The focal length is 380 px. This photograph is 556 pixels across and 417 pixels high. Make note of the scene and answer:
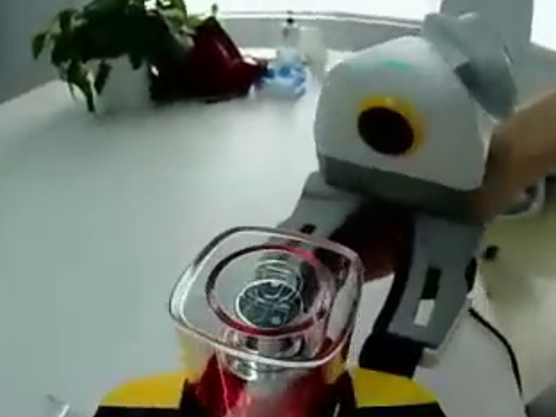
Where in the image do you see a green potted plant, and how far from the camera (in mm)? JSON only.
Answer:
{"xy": [113, 36], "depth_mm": 646}

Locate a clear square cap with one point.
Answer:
(266, 351)

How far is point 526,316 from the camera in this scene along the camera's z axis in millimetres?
1250

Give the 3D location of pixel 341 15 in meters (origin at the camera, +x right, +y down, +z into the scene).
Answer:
(0.368, -1.098, 1.928)

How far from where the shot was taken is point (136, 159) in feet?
1.786

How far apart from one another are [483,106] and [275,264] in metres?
0.109

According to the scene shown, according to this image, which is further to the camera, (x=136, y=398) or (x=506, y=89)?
(x=506, y=89)

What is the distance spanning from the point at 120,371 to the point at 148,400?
7.04 inches

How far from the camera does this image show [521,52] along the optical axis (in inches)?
72.82

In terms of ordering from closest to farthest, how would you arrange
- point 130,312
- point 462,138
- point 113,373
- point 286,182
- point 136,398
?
point 136,398 < point 462,138 < point 113,373 < point 130,312 < point 286,182

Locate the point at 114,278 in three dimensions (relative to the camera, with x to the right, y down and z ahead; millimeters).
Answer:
(-148, 65, 318)

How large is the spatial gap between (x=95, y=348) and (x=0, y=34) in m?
2.922

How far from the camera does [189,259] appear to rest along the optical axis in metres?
0.347

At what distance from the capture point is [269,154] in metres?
0.564

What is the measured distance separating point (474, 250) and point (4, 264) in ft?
1.357

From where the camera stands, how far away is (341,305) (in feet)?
0.283

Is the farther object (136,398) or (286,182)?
(286,182)

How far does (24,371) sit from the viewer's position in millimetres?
217

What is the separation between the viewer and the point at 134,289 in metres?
0.307
